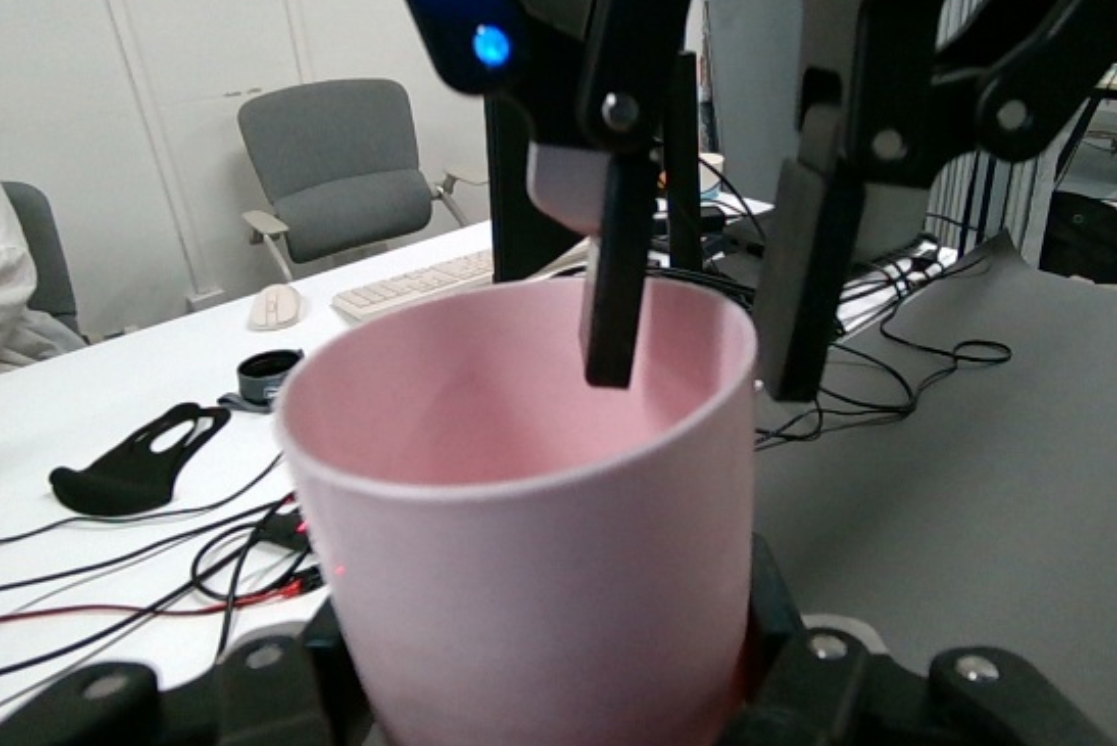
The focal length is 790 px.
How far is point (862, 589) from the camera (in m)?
0.587
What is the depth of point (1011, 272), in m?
1.095
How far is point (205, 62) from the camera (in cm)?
199.4
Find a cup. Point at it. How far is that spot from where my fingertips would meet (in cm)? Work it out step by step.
Where the fingertips would meet: pixel (571, 604), depth ≈ 16.4 cm
Cup: pixel (513, 522), depth ≈ 8.1 cm
Forward = object depth − fingertip depth = 8.1 − 16.4 = -8.3 cm
Right of the fingertips ≈ -0.1 cm
Down from the fingertips ≈ -4.0 cm
Straight-line distance = √(forward² + right² + down²) = √((-8.3)² + (-0.1)² + (-4.0)²) = 9.2 cm
